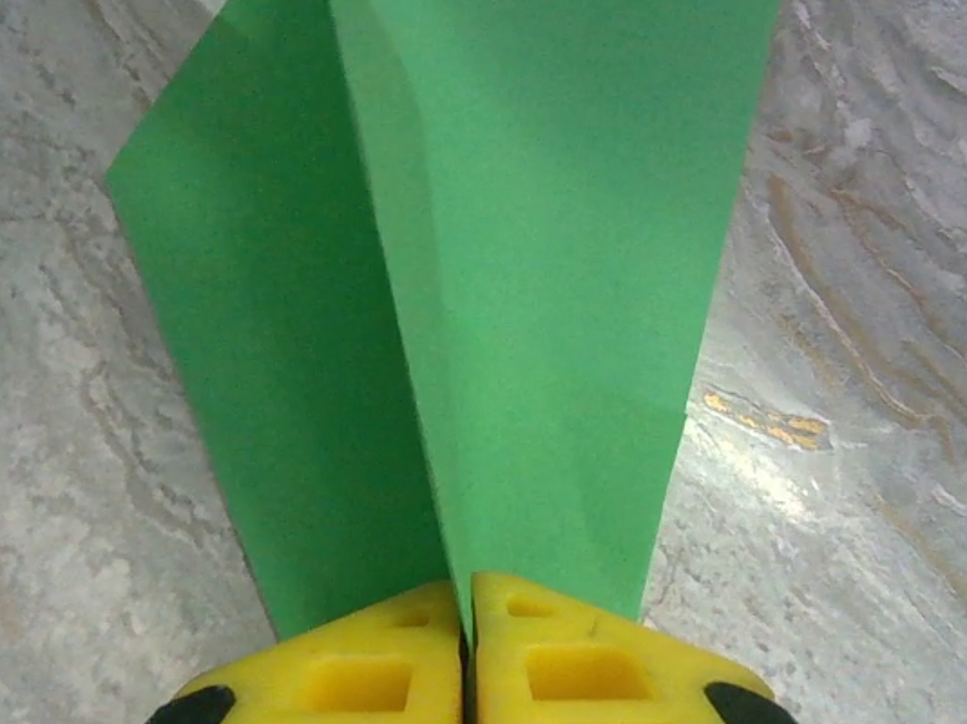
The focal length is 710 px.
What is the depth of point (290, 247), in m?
0.109
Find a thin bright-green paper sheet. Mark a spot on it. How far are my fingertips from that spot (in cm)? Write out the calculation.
Where the fingertips would meet: pixel (470, 612), depth ≈ 9.3 cm
Thin bright-green paper sheet: pixel (426, 190), depth ≈ 11.8 cm
Forward = object depth - fingertip depth = 11.8 - 9.3 = 2.5 cm
Right of the fingertips ≈ -0.7 cm
Down from the fingertips ≈ -6.1 cm
Straight-line distance = √(forward² + right² + down²) = √(2.5² + (-0.7)² + (-6.1)²) = 6.6 cm
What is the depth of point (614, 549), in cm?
10.5
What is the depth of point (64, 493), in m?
0.092
